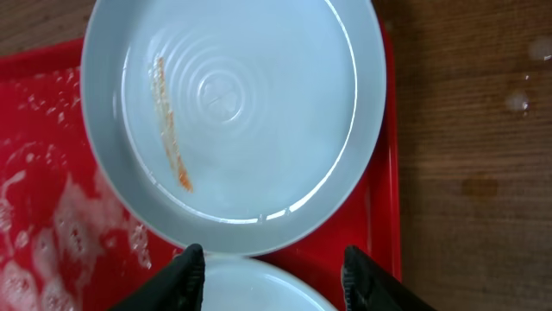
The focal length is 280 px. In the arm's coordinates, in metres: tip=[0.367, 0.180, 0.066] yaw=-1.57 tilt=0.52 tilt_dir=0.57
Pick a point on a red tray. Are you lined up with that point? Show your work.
Red tray: at (81, 255)
Spot straight below the gripper: (305, 220)
Offset right in the image ≈ -0.189 m
Offset up in the image ≈ -0.047 m
Image right, in the arm's axes = (cos(yaw), sin(yaw)) = (cos(-1.57), sin(-1.57)) = (0.001, -1.000)
Image up, in the arm's axes = (-sin(yaw), cos(yaw)) = (1.000, 0.001)
Move = offset right × image right + offset up × image up = -0.189 × (0.001, -1.000) + (-0.047) × (1.000, 0.001) = (-0.047, 0.189) m
Goal = tip + move = (0.367, 0.180) + (-0.047, 0.189) = (0.320, 0.369) m
Length of the move = √((-0.047)² + 0.189²) = 0.195 m
Lined up (within 0.02 m)? 0.195 ≥ 0.02, so no
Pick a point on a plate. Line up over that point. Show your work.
Plate: at (233, 90)
Spot straight below the gripper: (305, 220)
Offset right in the image ≈ -0.048 m
Offset up in the image ≈ 0.075 m
Image right, in the arm's axes = (cos(yaw), sin(yaw)) = (cos(-1.57), sin(-1.57)) = (0.001, -1.000)
Image up, in the arm's axes = (-sin(yaw), cos(yaw)) = (1.000, 0.001)
Move = offset right × image right + offset up × image up = -0.048 × (0.001, -1.000) + 0.075 × (1.000, 0.001) = (0.075, 0.048) m
Goal = tip + move = (0.367, 0.180) + (0.075, 0.048) = (0.442, 0.228) m
Length of the move = √(0.075² + 0.048²) = 0.089 m
Lined up before moving (within 0.02 m)? 0.089 ≥ 0.02, so no
